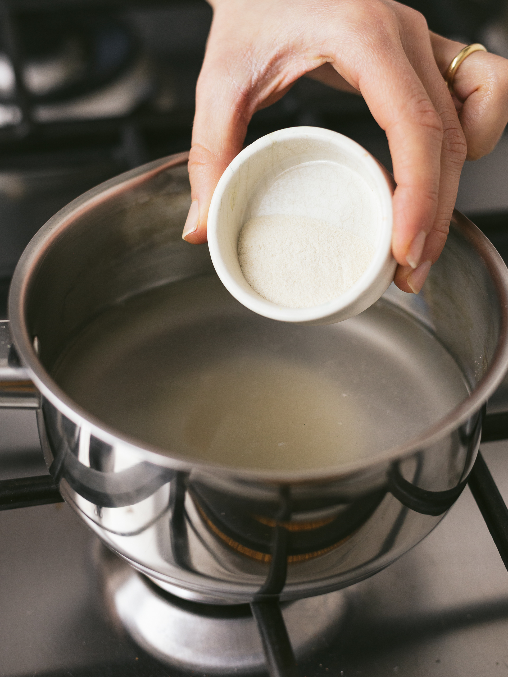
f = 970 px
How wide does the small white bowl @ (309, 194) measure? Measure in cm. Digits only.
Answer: 6.5
